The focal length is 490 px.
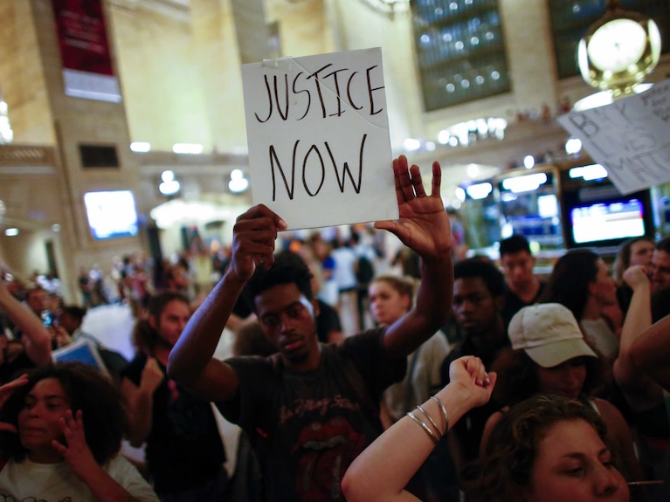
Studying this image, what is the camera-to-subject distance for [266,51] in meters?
23.0

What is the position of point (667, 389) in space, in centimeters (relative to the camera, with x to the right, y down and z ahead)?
(101, 42, 152)

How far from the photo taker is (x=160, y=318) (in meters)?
2.70

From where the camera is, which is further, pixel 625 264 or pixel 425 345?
pixel 625 264

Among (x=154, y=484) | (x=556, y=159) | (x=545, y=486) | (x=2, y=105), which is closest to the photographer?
(x=545, y=486)

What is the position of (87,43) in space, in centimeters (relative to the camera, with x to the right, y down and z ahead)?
(-828, -696, 1625)

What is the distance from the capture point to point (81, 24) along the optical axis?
16.1 meters

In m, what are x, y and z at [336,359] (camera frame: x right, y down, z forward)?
(0.01, 0.40, 1.79)

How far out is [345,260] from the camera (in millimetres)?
7849

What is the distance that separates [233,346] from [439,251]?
1.67m

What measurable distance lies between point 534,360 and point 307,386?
2.61ft

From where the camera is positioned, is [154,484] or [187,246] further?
[187,246]

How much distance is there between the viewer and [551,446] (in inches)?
46.0

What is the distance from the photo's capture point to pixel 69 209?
50.3ft

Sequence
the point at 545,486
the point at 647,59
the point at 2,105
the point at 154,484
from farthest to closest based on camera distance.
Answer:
the point at 2,105 > the point at 647,59 > the point at 154,484 > the point at 545,486

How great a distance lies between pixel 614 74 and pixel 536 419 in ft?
8.54

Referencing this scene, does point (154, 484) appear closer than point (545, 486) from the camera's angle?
No

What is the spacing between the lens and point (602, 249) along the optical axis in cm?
415

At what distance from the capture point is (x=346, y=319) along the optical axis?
8357 mm

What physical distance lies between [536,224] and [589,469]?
17.3 ft

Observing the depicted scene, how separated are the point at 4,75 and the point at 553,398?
19.8 meters

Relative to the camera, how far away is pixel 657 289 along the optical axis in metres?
2.24

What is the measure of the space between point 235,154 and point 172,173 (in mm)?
3599
